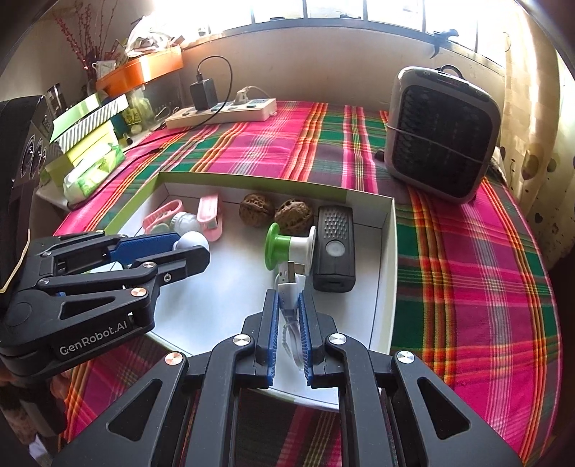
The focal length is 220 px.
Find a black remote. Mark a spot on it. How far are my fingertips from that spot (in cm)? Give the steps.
Where the fingertips would meet: at (287, 301), depth ≈ 12.9 cm
Black remote: at (334, 252), depth ≈ 13.9 cm
Ahead = object depth - fingertip depth = 13.9 - 12.9 = 1.0 cm
Right of the fingertips ≈ 3.0 cm
Down from the fingertips ≈ -2.9 cm
Distance = sqrt(ahead^2 + right^2 + down^2) = sqrt(1.0^2 + 3.0^2 + (-2.9)^2) = 4.3 cm
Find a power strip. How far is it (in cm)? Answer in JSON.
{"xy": [256, 109], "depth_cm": 34.1}
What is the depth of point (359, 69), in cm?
36.9
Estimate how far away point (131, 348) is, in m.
0.124
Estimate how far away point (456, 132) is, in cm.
13.5
